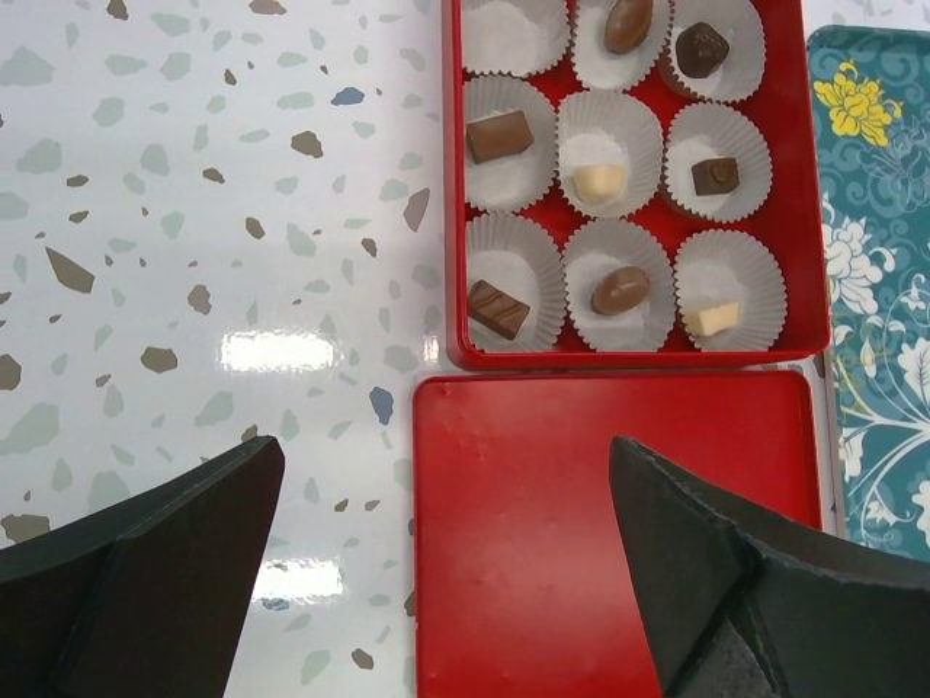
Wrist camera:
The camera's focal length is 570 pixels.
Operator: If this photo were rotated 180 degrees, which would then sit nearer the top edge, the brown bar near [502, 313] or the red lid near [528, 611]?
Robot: the red lid
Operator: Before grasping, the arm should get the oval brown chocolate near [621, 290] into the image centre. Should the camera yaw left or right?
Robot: right
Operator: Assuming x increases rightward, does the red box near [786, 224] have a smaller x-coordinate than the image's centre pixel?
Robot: no
